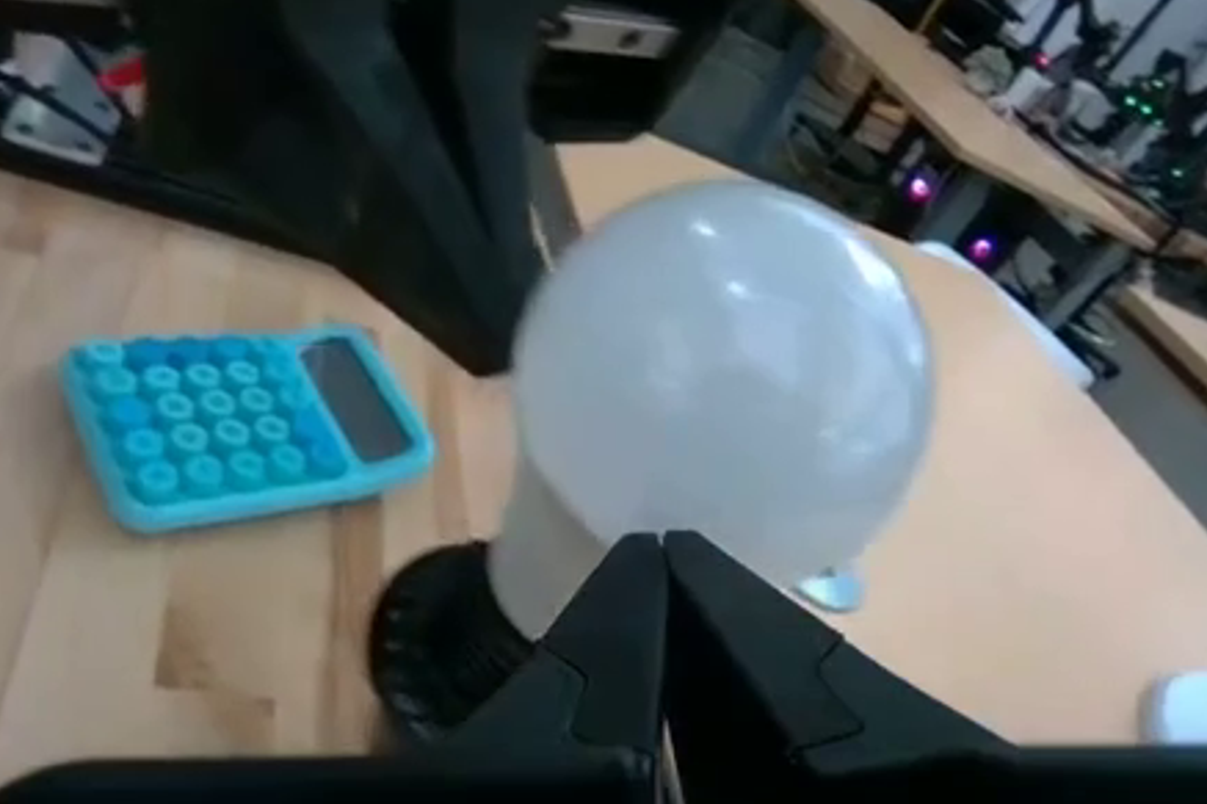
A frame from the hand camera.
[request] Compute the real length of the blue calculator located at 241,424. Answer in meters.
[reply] approximately 0.159 meters
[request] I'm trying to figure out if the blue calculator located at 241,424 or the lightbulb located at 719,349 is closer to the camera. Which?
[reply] the lightbulb
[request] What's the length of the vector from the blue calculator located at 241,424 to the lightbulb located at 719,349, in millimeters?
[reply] approximately 359 millimeters
